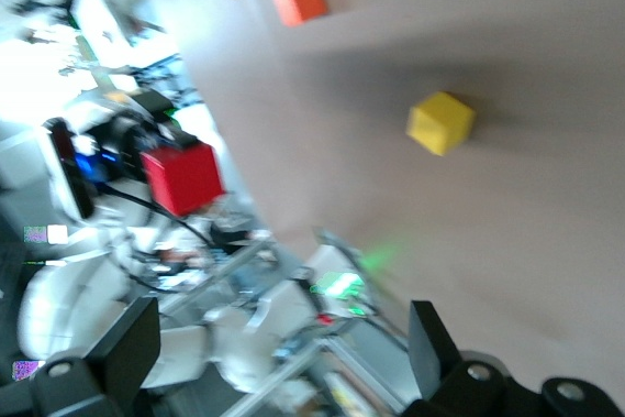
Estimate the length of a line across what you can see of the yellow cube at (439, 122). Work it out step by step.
Real span ≈ 7.1 cm
Edges: (423, 145), (457, 98)
Apparent span = √((457 - 423)² + (145 - 98)²) = 58 px
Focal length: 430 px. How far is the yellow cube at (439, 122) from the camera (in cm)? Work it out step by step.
Distance from the camera = focal length × real span / apparent span = 430 × 7.1 / 58 = 52.6 cm
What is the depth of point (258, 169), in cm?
141.7
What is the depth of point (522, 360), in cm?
69.6
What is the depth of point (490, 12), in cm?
42.7
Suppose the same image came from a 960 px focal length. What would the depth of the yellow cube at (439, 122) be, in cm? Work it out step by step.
Distance from the camera = focal length × real span / apparent span = 960 × 7.1 / 58 = 117.5 cm
